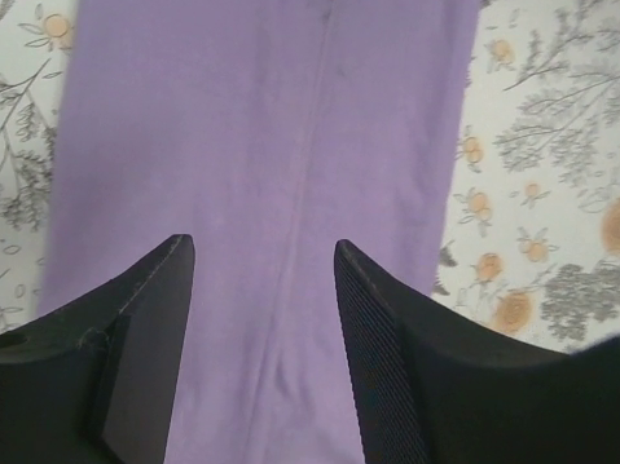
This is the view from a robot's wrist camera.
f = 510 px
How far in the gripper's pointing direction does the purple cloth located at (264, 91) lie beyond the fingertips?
0.127m or so.
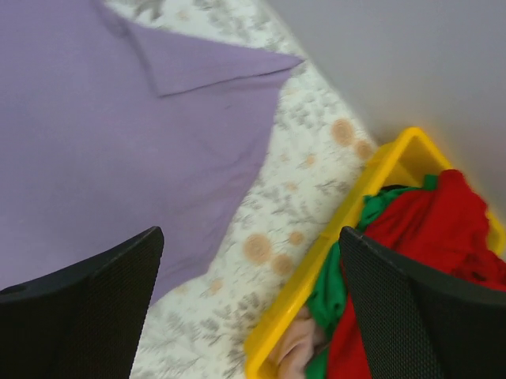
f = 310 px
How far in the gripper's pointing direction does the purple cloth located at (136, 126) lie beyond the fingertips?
0.193m or so.
